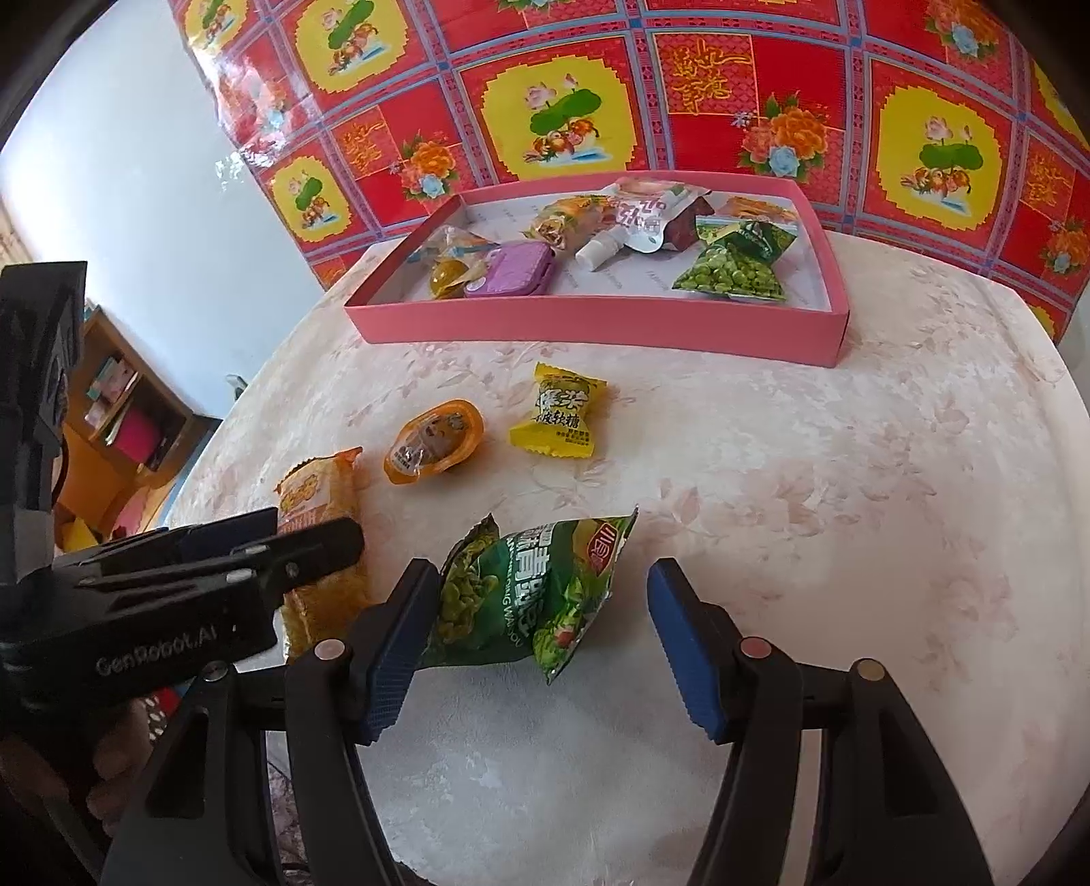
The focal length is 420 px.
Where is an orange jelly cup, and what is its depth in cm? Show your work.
Pixel: (433, 440)
Edges: (382, 466), (481, 418)
Apparent size = √((481 - 382)² + (466 - 418)²) = 110 px
True size ≈ 4.8 cm
Depth = focal length × true size / apparent size = 420 × 4.8 / 110 = 18.3 cm
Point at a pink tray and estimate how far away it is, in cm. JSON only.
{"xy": [614, 328], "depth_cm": 18.8}
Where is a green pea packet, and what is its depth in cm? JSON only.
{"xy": [539, 593], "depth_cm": 10.7}
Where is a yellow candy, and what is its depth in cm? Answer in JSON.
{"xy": [563, 420], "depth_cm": 15.8}
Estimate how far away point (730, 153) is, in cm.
21.8
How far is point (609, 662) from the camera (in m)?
0.120
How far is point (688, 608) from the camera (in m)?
0.088
